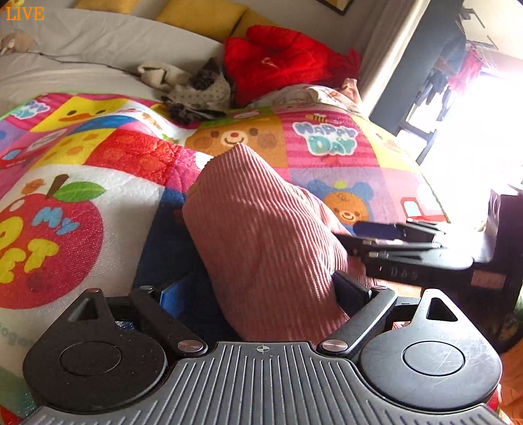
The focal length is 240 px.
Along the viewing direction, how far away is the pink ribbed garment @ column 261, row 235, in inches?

5.2 in

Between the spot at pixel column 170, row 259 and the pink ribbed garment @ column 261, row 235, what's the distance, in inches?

2.9 in

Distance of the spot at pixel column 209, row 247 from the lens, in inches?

5.6 in

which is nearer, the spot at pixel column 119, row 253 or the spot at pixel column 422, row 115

the spot at pixel column 119, row 253

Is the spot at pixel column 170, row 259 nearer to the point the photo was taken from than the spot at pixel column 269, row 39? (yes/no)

yes

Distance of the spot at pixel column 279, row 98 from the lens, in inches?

28.7 in

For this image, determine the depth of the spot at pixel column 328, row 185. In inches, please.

17.0 in

